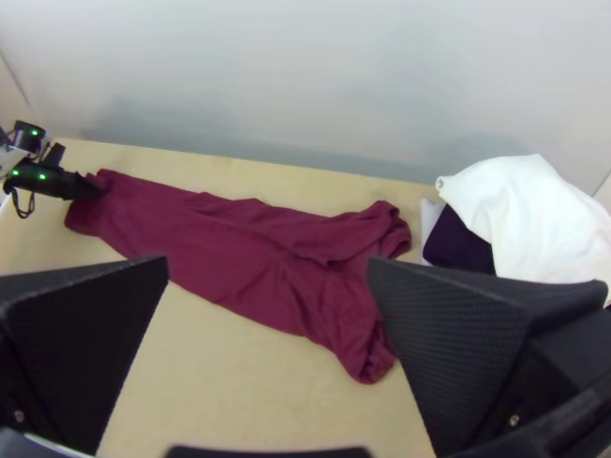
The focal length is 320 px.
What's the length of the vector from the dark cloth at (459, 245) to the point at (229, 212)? 0.367m
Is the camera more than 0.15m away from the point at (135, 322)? nope
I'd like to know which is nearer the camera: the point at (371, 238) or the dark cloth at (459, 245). the dark cloth at (459, 245)
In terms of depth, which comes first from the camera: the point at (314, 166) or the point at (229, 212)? the point at (229, 212)
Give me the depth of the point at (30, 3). 0.442m
